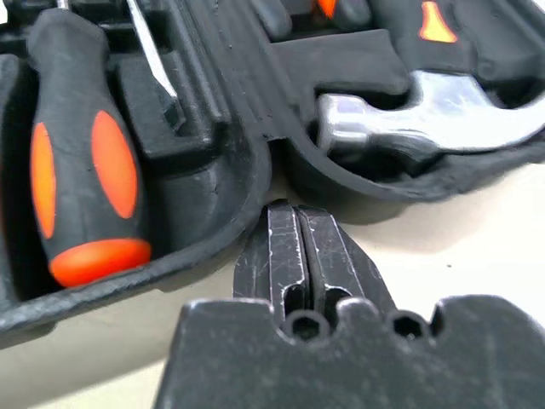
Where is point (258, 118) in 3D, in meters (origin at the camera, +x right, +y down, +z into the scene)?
(-0.003, -0.024, 0.097)

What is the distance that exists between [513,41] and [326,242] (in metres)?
0.121

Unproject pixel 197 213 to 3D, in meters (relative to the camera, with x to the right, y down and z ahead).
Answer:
(-0.022, 0.003, 0.102)

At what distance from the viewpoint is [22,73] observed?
0.096 metres

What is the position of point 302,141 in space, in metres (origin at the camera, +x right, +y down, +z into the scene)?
(0.010, -0.017, 0.095)

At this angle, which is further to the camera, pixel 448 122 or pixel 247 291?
pixel 448 122

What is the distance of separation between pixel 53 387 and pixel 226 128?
0.084 metres

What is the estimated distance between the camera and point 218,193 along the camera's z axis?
10.2 cm

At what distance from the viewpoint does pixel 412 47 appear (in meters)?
0.121

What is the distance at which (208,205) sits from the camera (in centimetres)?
10.3

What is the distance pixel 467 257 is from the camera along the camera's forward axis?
11.4 centimetres

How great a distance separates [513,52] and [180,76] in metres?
0.122

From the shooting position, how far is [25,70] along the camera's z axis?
9.7 cm

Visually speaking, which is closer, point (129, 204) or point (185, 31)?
point (129, 204)

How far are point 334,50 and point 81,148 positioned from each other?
87 millimetres

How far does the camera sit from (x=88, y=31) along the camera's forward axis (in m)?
0.102

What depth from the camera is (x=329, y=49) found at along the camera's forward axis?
4.60 inches

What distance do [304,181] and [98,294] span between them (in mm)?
63

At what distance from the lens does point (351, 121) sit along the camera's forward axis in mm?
103

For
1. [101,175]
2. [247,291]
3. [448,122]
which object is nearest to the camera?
[247,291]

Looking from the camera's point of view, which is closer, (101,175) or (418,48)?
(101,175)

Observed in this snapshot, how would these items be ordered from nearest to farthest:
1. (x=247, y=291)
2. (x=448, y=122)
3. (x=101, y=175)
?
(x=247, y=291), (x=101, y=175), (x=448, y=122)

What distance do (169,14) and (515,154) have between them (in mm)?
126
